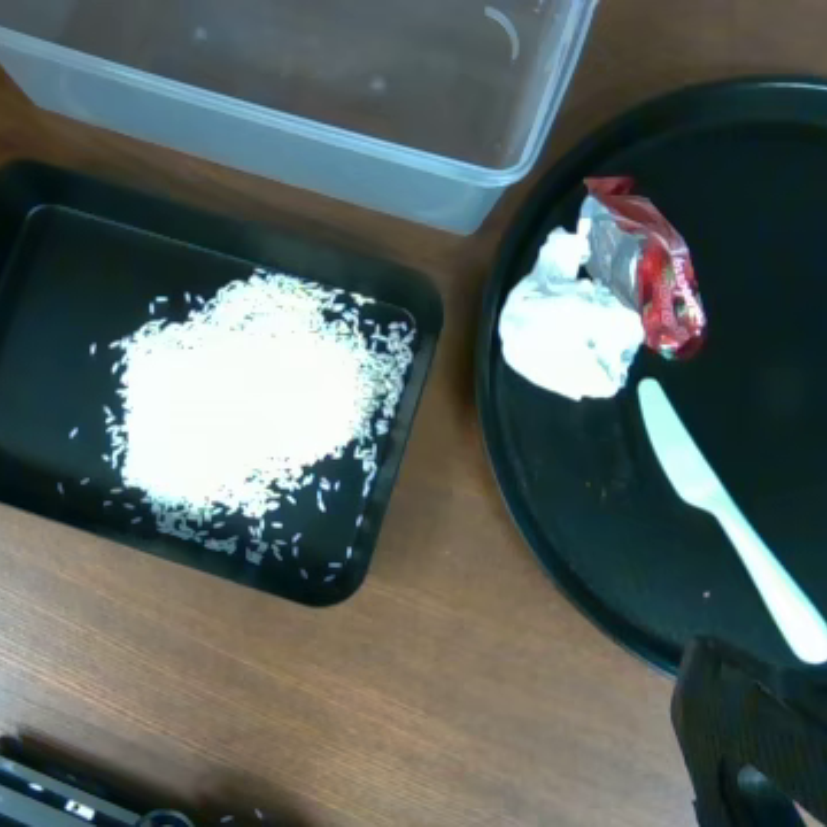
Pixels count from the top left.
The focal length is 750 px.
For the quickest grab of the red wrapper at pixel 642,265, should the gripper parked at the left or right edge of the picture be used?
Right
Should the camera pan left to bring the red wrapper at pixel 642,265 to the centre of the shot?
No
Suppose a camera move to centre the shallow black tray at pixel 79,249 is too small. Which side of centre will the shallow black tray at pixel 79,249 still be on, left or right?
Left
